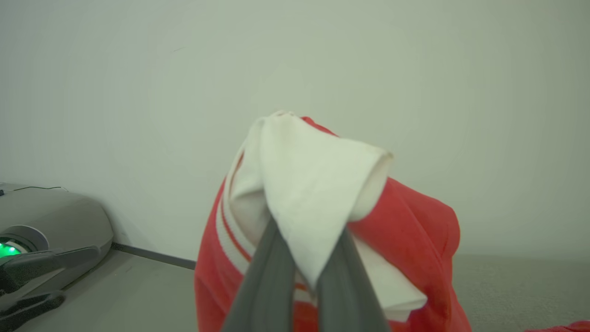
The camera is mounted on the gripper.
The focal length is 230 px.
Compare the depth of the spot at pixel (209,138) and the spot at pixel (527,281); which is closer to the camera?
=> the spot at pixel (527,281)
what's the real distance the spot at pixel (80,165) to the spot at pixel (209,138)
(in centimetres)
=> roughly 80.0 cm
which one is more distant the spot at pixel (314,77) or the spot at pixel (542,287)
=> the spot at pixel (314,77)
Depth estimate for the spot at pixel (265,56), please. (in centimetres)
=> roughly 53.8 cm
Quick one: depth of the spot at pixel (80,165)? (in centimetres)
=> roughly 101.6 cm
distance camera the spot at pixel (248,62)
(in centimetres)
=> roughly 56.1 cm
